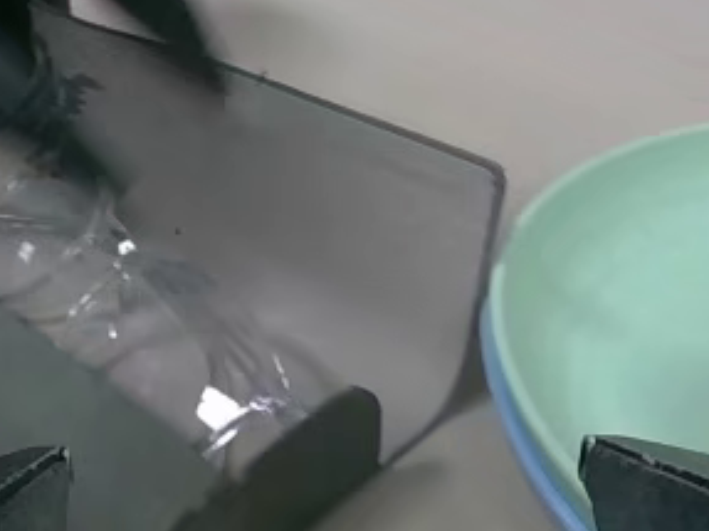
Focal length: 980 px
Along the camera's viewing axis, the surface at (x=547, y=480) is 0.146 m out.
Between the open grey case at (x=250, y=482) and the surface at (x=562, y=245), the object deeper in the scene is the surface at (x=562, y=245).
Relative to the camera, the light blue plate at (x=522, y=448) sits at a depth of 0.151 m.
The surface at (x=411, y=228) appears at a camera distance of 0.201 m.
